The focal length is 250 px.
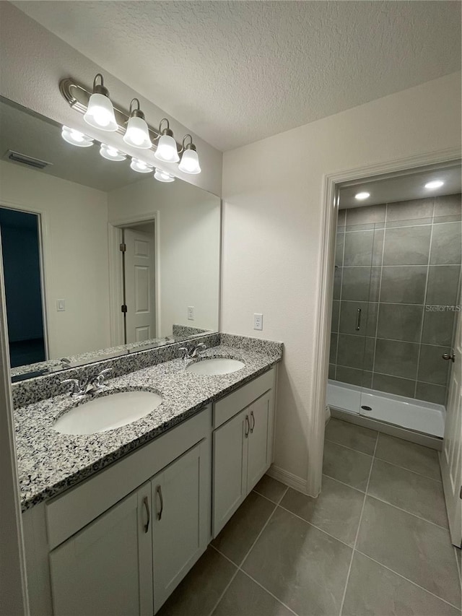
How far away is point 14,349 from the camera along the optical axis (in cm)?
104

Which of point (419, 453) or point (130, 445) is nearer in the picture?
point (130, 445)

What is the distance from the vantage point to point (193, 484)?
3.59ft

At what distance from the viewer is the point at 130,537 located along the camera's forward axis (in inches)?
33.2

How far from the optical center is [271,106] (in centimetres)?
140

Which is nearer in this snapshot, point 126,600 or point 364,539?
point 126,600

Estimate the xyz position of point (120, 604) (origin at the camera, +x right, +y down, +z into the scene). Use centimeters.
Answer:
(-37, 99, 84)

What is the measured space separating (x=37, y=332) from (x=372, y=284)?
3.15 metres

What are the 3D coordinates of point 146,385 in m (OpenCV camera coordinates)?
(-0.42, 0.38, 1.25)

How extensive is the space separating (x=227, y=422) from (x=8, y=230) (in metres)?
1.27

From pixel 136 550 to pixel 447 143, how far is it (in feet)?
7.03

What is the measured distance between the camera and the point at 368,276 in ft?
9.72

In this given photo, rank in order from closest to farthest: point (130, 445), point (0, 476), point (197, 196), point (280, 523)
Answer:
point (0, 476) < point (130, 445) < point (280, 523) < point (197, 196)

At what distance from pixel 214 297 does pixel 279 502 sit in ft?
4.79

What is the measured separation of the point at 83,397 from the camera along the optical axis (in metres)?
1.08

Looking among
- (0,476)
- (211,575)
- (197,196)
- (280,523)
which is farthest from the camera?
(197,196)

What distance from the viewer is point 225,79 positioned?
1.23 m

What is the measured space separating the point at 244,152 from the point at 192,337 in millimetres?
1387

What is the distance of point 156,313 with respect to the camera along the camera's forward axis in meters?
1.69

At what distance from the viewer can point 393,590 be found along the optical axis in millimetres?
1152

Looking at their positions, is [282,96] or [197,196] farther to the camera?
[197,196]

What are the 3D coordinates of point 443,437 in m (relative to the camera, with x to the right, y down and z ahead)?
(1.75, 1.06, 2.06)

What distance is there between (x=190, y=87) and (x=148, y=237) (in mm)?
818
